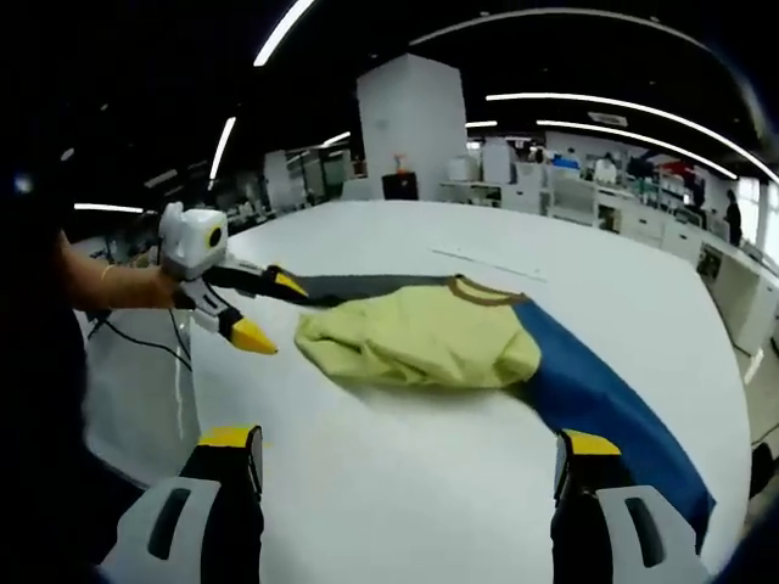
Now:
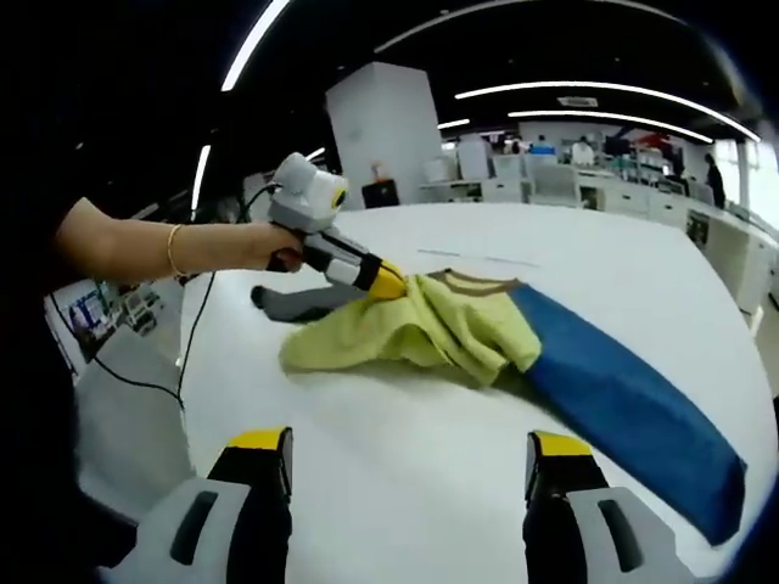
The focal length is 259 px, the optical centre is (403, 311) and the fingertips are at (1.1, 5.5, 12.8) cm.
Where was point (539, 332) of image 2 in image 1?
[539, 349]
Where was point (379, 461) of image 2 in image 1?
[376, 455]
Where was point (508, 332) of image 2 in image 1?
[509, 345]
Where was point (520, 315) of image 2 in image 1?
[522, 330]
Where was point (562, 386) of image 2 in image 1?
[556, 402]
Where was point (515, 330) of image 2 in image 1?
[516, 343]
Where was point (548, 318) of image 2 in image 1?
[548, 336]
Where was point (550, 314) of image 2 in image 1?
[550, 333]
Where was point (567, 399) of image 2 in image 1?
[559, 416]
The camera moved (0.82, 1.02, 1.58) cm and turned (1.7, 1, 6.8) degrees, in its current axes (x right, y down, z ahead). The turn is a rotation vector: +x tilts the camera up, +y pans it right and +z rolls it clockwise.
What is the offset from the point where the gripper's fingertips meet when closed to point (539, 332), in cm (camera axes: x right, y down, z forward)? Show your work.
In image 1: (539, 349)
Lens distortion: too large to triangulate
Depth by eye ≈ 25.9 cm
Right of the camera ≈ 15.1 cm
Down from the camera ≈ 2.3 cm
Offset = (right, down, depth) − fingertips = (15.1, 2.3, 25.9) − (1.1, 5.5, 12.8) = (14.0, -3.2, 13.1) cm
If I closed now, would that point be between the fingertips? no
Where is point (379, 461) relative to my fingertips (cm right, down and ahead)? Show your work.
In image 1: (376, 455)
Lens distortion: too large to triangulate
Depth by eye ≈ 18.6 cm
Right of the camera ≈ -2.0 cm
Down from the camera ≈ 12.3 cm
Offset = (right, down, depth) − fingertips = (-2.0, 12.3, 18.6) − (1.1, 5.5, 12.8) = (-3.1, 6.8, 5.8) cm
If I closed now, would that point be between the fingertips? no
